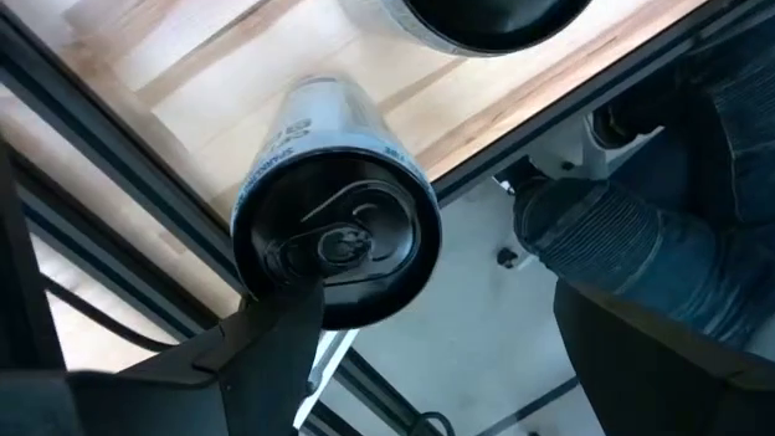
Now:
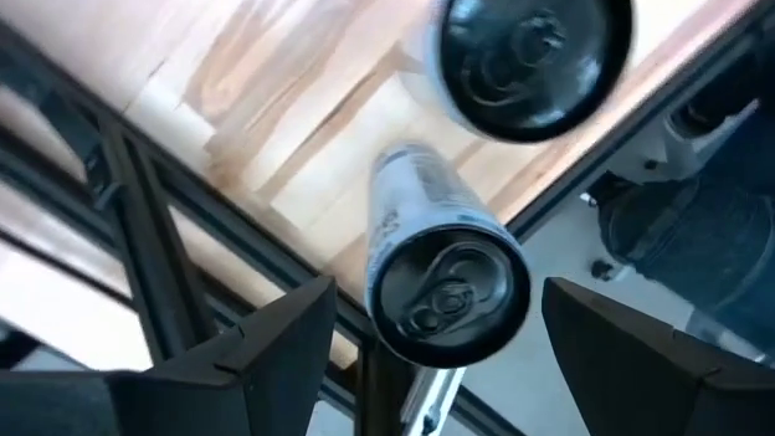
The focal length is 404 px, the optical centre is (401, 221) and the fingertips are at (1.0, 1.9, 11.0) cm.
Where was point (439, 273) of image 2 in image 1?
[338, 210]
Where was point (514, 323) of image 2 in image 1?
[411, 292]
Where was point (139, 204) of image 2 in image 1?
out of view
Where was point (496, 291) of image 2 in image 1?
[398, 251]
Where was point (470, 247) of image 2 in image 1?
[383, 189]
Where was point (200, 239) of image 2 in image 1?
[44, 135]
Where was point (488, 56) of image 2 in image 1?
out of view
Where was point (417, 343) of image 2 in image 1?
[282, 285]
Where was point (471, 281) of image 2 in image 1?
[372, 231]
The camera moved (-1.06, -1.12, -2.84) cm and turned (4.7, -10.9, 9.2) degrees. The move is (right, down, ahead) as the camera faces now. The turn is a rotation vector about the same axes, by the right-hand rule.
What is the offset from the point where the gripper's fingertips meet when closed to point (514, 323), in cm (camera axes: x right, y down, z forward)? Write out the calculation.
Same point in image 1: (411, 292)
Lens distortion: small
Corrected for the turn = (411, 292) rotated by (-4.7, 10.9, -9.2) degrees = (504, 320)
Parallax in x = 504 - 514 = -10 px
Pixels from centre = 504 - 401 = 103 px
Depth = (focal length × move right - pixels from centre × move ahead) / parallax = (404 × (-1.06) - 103 × (-2.84)) / (-10) = (-428.24 - (-292.52)) / (-10) = -135.72 / (-10) = 13.6 cm
Right of the camera = (x - centre x) × depth / focal length = (514 - 401) × 13.6 / 404 = 3.8 cm
Down from the camera = (y - centre y) × depth / focal length = (323 - 221) × 13.6 / 404 = 3.4 cm
From the fingertips = (right, down, depth) - fingertips = (3.8, 3.4, 13.6) - (1.0, 1.9, 11.0) = (2.8, 1.5, 2.6) cm
Would closing now pinch that exact spot? no
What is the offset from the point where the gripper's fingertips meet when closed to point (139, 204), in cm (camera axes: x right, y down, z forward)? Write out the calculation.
Same point in image 1: out of view, so can't triangulate
Depth by eye ≈ 20.4 cm
Right of the camera ≈ -13.4 cm
Down from the camera ≈ -0.9 cm
From the fingertips = (right, down, depth) - fingertips = (-13.4, -0.9, 20.4) - (1.0, 1.9, 11.0) = (-14.4, -2.8, 9.4) cm
Would closing now pinch that exact spot? no
